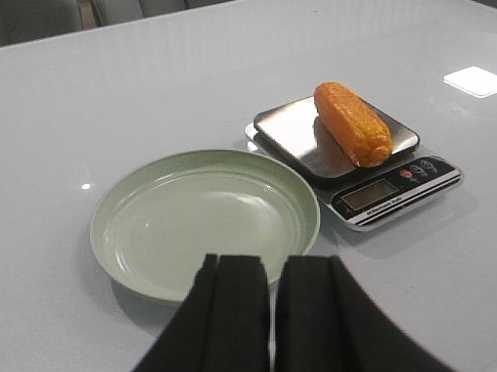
Operator: Would the corn make it through a 0.02 m-wide passage?
(A) No
(B) Yes
Robot: (A) No
Operator: What depth does the camera see the plate at pixel (192,205) at?
(A) 0.48 m
(B) 2.29 m
(C) 0.22 m
(D) 1.05 m
Robot: (A) 0.48 m
Operator: Where along the depth axis is the scale, counting from the camera?
(A) 0.30 m
(B) 0.46 m
(C) 1.15 m
(D) 0.73 m
Robot: (B) 0.46 m
